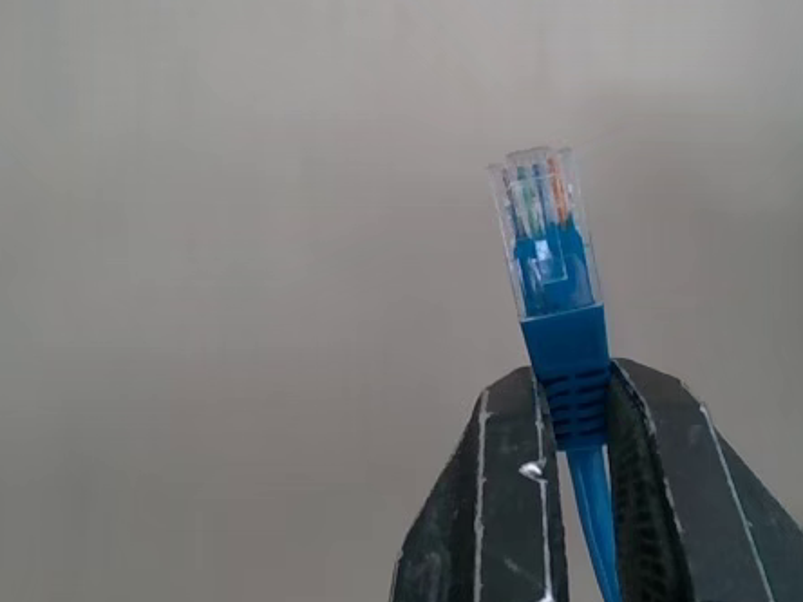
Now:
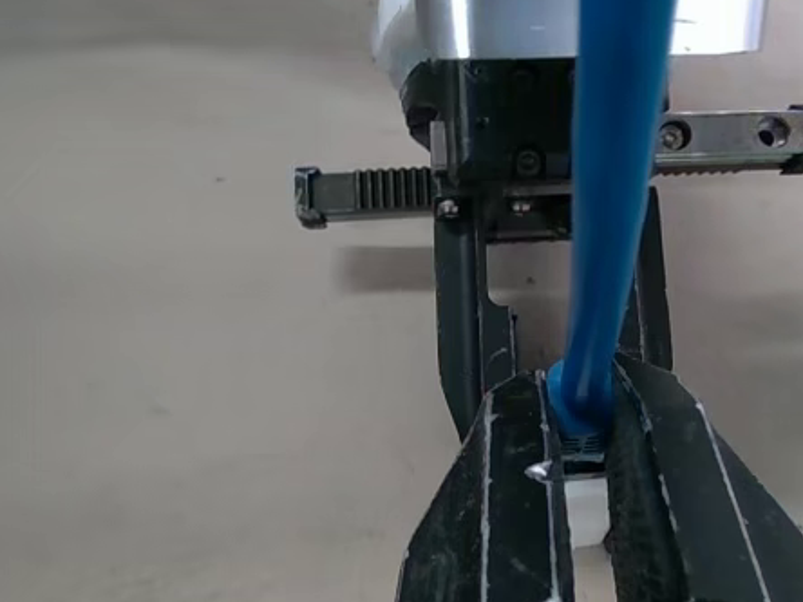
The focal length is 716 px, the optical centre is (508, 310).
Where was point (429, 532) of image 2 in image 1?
on the gripper
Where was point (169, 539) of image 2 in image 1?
out of view
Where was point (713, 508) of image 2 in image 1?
on the gripper
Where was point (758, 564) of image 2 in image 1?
on the gripper
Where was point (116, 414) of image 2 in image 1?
out of view
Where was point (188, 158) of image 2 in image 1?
out of view
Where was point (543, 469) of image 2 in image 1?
on the gripper
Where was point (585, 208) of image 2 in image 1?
on the gripper
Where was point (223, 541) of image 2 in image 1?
out of view
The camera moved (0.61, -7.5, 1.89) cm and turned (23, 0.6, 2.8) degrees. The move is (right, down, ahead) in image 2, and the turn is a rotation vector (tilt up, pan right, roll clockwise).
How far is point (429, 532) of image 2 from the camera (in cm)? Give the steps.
Same point in image 1: it moves with the camera, so can't triangulate
Depth ≈ 6.7 cm
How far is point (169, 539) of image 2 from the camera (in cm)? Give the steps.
Same point in image 1: out of view, so can't triangulate
Depth ≈ 13.8 cm
